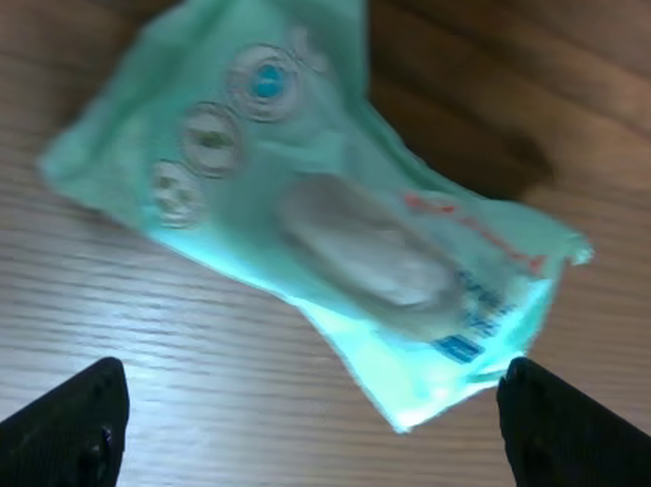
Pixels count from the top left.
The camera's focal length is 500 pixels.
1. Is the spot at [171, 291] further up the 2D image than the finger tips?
yes
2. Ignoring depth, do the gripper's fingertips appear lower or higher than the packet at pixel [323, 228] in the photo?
lower
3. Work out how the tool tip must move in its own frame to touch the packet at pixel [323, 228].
right 3 mm, up 24 mm and forward 20 mm
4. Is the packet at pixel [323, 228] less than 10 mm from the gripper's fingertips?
no
